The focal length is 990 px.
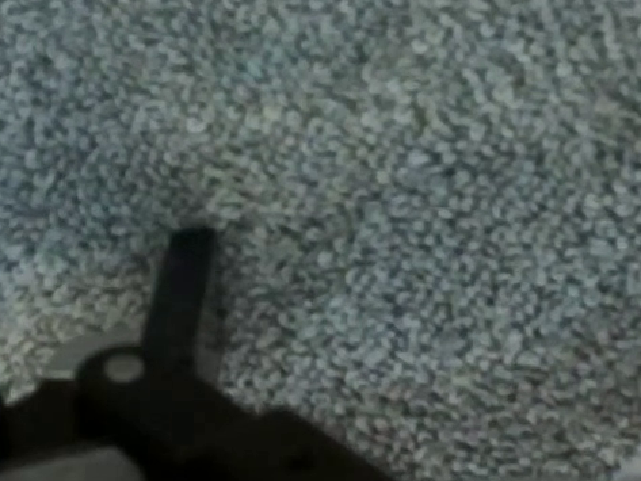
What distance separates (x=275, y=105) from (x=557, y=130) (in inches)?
1.90

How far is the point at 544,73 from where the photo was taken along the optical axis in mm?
166

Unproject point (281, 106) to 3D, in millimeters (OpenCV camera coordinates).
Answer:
(-7, -23, 168)

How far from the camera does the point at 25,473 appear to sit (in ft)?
0.357

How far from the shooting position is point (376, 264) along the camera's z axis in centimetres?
17.5

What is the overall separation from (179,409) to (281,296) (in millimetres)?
67

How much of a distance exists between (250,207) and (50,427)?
0.204 ft

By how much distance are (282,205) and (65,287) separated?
0.134 ft

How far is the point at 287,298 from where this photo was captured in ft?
0.577

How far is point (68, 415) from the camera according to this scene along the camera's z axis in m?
0.121

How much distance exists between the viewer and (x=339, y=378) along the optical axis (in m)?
0.179

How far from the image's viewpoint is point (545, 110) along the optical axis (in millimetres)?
167

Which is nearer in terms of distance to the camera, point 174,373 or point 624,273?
point 174,373

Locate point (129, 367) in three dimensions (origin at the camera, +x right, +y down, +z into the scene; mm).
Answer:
(-22, 15, 119)

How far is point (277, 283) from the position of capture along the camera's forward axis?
17.5 cm

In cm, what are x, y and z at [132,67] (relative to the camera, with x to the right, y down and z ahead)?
(-3.2, -2.9, 16.7)

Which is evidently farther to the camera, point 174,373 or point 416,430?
point 416,430

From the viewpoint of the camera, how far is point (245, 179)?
171mm

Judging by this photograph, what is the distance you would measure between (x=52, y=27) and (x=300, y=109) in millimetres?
44

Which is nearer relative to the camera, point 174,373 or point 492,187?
point 174,373
